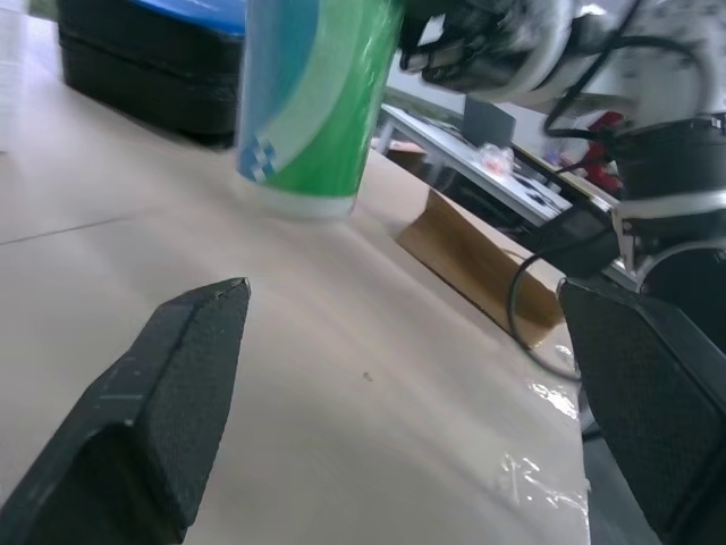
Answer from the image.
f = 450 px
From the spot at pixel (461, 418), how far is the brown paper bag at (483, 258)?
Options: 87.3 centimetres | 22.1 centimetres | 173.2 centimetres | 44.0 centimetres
22.1 centimetres
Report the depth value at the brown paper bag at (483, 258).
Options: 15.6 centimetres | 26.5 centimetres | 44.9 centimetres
44.9 centimetres
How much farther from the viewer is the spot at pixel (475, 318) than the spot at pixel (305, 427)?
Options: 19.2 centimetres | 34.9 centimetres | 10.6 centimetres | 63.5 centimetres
19.2 centimetres
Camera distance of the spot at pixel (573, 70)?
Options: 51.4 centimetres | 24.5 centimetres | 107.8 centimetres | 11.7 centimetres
24.5 centimetres
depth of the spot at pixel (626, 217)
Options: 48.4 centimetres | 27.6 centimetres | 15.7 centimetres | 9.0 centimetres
27.6 centimetres
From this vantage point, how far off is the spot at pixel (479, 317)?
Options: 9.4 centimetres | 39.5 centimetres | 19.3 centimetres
39.5 centimetres
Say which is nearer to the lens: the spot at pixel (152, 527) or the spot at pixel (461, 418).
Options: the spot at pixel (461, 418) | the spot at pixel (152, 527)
the spot at pixel (152, 527)
